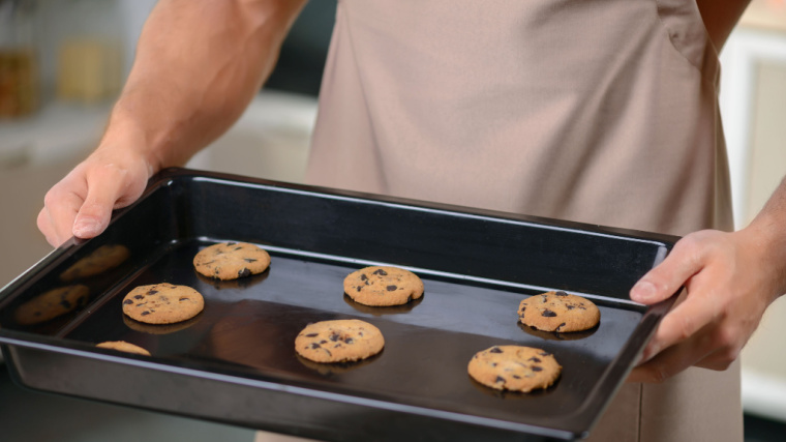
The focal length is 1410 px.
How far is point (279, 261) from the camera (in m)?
1.18
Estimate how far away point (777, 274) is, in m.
1.04
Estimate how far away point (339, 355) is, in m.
1.01
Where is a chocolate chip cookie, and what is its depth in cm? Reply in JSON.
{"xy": [514, 367], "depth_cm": 97.7}
